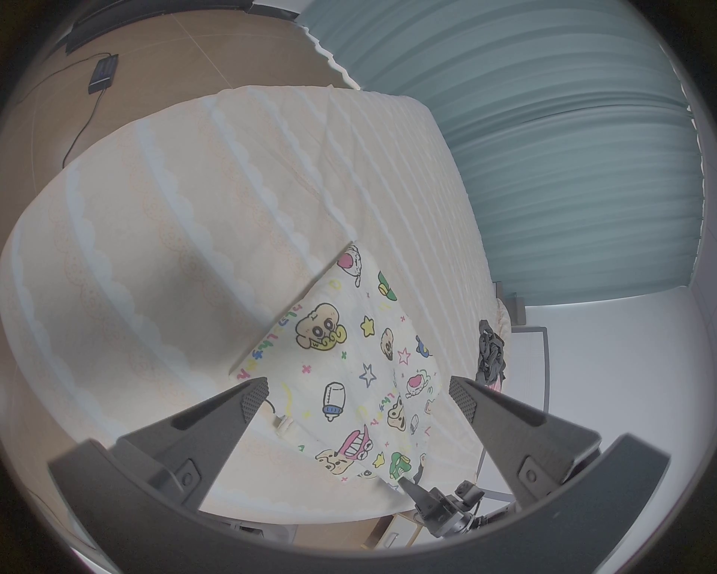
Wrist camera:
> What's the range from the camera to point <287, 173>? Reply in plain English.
Point <287, 173> sits about 0.189 meters away.
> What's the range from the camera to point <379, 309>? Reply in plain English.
Point <379, 309> sits about 0.230 meters away.
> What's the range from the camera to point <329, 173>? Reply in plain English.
Point <329, 173> sits about 0.234 meters away.
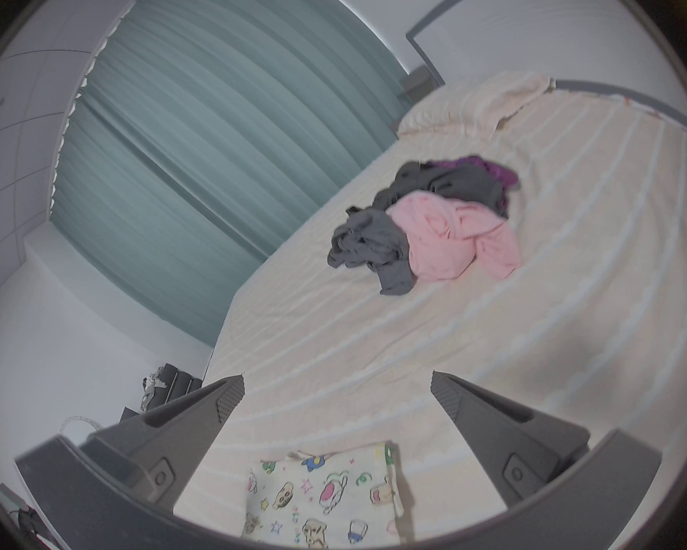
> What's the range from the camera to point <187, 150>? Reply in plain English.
Point <187, 150> sits about 1.040 meters away.
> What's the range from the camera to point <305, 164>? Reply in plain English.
Point <305, 164> sits about 1.272 meters away.
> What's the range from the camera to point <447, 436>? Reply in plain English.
Point <447, 436> sits about 0.176 meters away.
